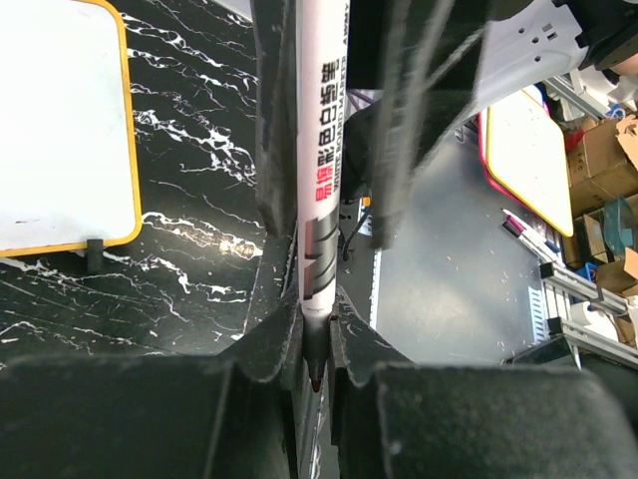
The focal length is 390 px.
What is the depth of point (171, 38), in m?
0.528
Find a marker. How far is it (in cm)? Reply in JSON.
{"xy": [322, 19], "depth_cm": 7.5}
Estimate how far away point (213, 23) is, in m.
0.575
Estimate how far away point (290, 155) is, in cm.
10.6
